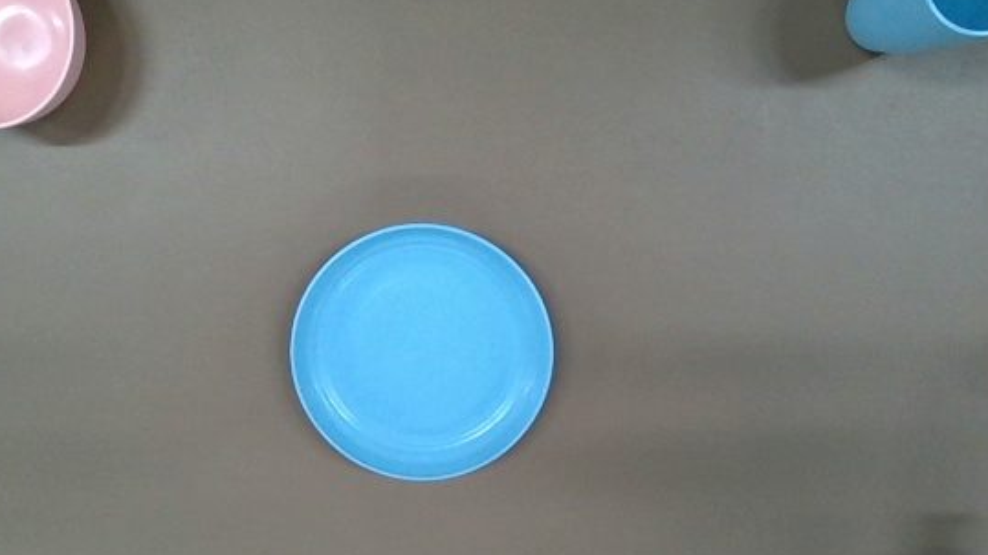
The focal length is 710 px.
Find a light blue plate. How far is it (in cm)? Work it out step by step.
Position in the image: (422, 352)
Edge pixels: (290, 352), (554, 352)
Apparent size = 554 - 290 = 264 px
Physical size ~ 20.1 cm
Distance from the camera = focal length * physical size / apparent size = 710 * 20.1 / 264 = 54.1 cm
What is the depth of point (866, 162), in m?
0.52
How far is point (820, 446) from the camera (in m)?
0.56
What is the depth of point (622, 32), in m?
0.51
